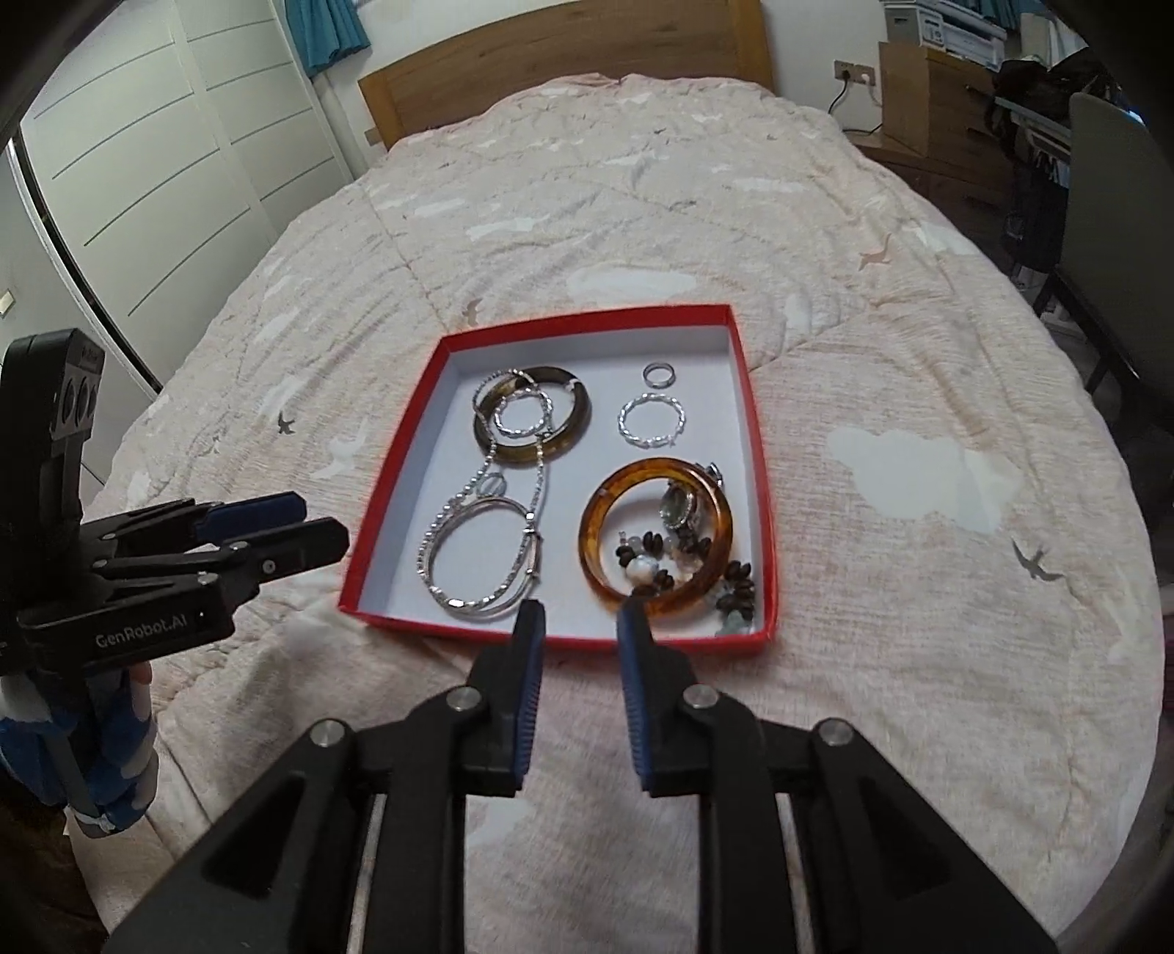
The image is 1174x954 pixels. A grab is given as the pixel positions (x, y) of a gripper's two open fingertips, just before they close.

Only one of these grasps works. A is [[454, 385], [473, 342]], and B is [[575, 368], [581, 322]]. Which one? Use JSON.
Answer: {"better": "B", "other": "off_balance"}

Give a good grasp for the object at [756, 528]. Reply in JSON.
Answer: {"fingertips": [[726, 451], [776, 450]]}

